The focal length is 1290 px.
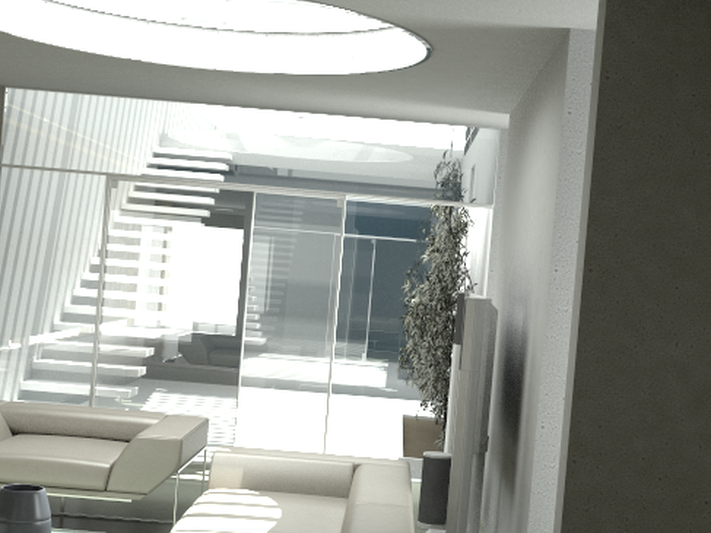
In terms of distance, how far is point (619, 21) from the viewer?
15.3 feet

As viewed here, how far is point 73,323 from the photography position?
32.2 feet

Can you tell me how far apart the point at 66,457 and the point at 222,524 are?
5.91ft

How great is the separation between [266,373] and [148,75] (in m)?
2.46

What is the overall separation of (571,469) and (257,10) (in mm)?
3768

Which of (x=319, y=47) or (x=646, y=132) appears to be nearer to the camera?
(x=646, y=132)

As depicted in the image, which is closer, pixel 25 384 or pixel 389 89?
pixel 389 89

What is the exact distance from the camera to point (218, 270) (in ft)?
31.9

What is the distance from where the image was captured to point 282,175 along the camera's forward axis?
9751 millimetres

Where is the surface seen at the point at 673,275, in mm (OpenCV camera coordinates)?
(1158, 32, 4667)

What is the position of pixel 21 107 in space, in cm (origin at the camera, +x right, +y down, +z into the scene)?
(-249, -118, 982)

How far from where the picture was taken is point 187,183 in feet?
31.9

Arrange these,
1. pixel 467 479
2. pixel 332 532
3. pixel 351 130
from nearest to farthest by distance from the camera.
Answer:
1. pixel 332 532
2. pixel 467 479
3. pixel 351 130

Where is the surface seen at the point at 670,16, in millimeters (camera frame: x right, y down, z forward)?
(1143, -904, 4673)

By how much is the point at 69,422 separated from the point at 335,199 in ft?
9.40

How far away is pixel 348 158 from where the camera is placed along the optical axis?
974 centimetres

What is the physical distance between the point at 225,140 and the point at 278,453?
367 centimetres

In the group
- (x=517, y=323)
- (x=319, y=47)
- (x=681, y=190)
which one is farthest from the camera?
(x=319, y=47)

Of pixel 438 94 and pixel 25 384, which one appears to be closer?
pixel 438 94

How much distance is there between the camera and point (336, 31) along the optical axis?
7.65 metres

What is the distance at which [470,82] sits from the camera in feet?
24.9

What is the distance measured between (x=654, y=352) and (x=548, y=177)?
63.9 inches

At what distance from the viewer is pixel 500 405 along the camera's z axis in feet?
25.2
